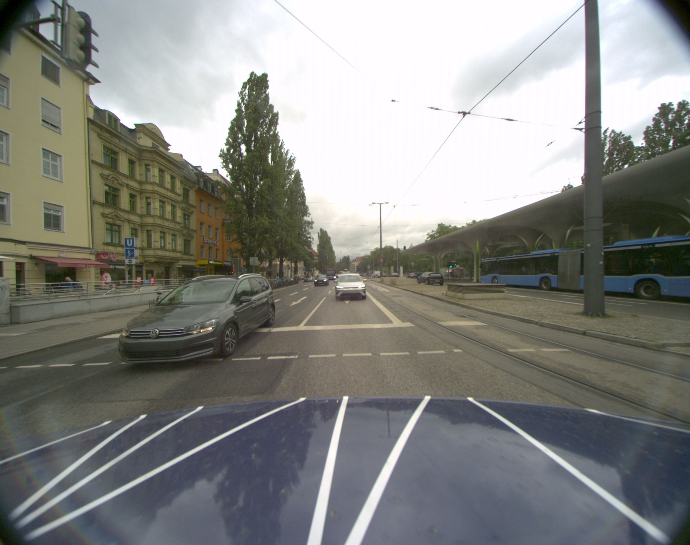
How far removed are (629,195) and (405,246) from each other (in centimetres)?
3032

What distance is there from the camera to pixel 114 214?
2123 cm

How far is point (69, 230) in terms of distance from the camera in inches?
707

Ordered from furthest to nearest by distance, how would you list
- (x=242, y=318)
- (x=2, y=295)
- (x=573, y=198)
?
(x=573, y=198) > (x=2, y=295) > (x=242, y=318)

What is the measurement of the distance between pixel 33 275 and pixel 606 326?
2894cm

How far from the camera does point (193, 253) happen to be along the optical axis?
32.4 meters

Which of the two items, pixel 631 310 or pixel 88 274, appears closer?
pixel 631 310

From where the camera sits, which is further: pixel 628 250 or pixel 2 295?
pixel 628 250

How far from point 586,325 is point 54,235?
96.0ft

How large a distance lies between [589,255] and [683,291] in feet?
27.8

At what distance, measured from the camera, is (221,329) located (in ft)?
16.7

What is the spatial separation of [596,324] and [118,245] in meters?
31.3

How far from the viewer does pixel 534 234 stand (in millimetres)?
28073

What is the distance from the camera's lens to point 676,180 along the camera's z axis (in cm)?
1248

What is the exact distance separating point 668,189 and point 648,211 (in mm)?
10154

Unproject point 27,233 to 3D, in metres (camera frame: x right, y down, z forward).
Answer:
(-20.50, -2.70, 15.60)

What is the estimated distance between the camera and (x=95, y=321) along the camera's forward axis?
31.6ft

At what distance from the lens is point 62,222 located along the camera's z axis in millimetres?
17604

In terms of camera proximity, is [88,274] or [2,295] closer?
[2,295]

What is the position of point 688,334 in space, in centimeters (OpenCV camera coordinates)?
(778, 136, 551)

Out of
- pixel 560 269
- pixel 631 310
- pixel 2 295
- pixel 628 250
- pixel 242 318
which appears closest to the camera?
pixel 242 318

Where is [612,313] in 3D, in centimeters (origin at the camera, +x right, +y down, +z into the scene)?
(981, 140, 892)

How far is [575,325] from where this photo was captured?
659 centimetres
